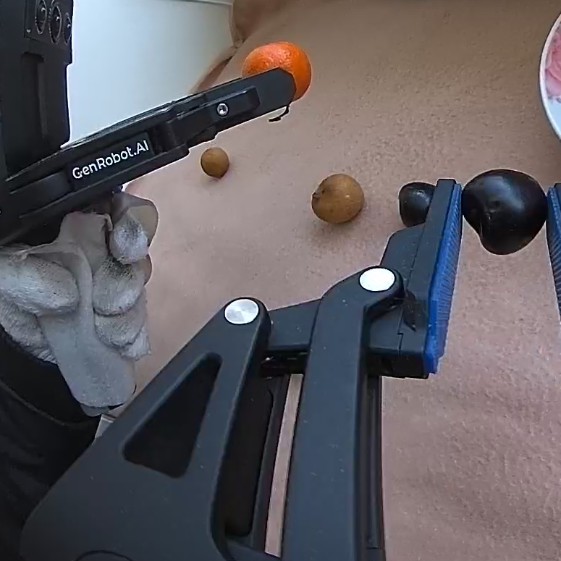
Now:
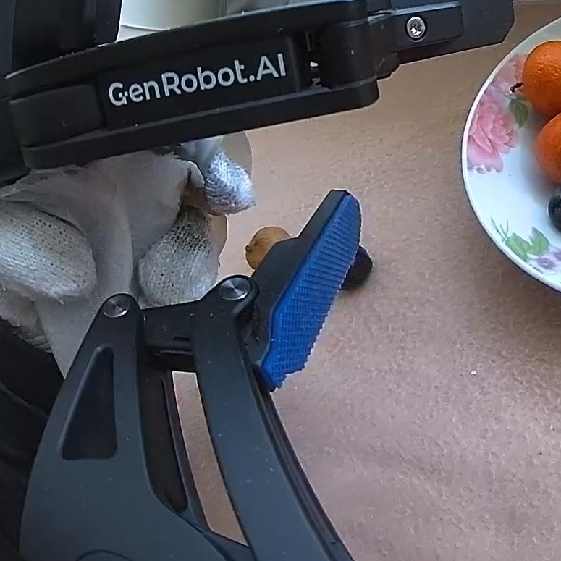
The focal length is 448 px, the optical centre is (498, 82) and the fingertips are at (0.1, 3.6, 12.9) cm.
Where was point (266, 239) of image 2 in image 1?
[336, 186]
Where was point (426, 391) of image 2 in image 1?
[510, 324]
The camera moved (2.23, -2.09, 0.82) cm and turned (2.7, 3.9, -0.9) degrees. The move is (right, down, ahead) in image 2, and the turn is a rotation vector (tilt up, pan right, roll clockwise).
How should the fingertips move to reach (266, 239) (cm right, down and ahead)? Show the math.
Match in image 1: (336, 186)
Lens distortion: too large to triangulate
Estimated depth ≈ 21.0 cm
Right of the camera ≈ -12.7 cm
Down from the camera ≈ 8.6 cm
From the fingertips = (right, down, depth) − fingertips = (-12.7, 8.6, 21.0) − (0.1, 3.6, 12.9) = (-12.8, 5.0, 8.1) cm
Between the fingers? no
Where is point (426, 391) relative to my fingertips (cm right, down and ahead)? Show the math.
Match in image 1: (510, 324)
Lens distortion: too large to triangulate
Estimated depth ≈ 15.0 cm
Right of the camera ≈ -2.9 cm
Down from the camera ≈ 12.7 cm
From the fingertips = (right, down, depth) − fingertips = (-2.9, 12.7, 15.0) − (0.1, 3.6, 12.9) = (-3.0, 9.1, 2.1) cm
Between the fingers? no
